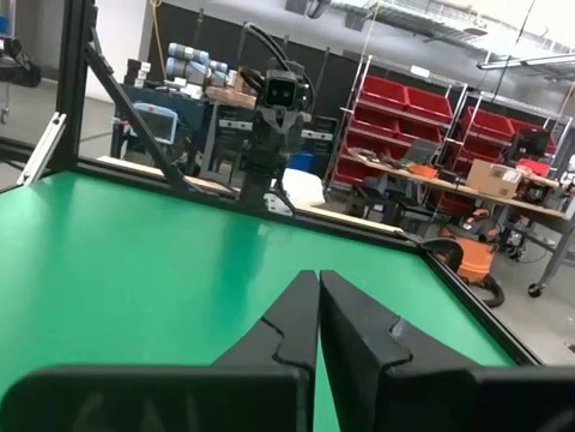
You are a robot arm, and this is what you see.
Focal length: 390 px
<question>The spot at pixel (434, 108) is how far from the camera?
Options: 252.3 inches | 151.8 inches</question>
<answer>151.8 inches</answer>
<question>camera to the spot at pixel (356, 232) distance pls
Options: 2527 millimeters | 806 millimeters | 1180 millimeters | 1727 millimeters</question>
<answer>806 millimeters</answer>
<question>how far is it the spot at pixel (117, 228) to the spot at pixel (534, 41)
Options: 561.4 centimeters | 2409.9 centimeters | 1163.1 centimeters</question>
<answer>561.4 centimeters</answer>
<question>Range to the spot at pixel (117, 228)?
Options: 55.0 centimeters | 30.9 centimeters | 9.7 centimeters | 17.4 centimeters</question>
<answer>55.0 centimeters</answer>
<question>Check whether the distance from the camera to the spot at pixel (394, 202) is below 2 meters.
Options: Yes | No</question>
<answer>No</answer>
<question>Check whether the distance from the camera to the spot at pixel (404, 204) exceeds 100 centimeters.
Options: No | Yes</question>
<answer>Yes</answer>
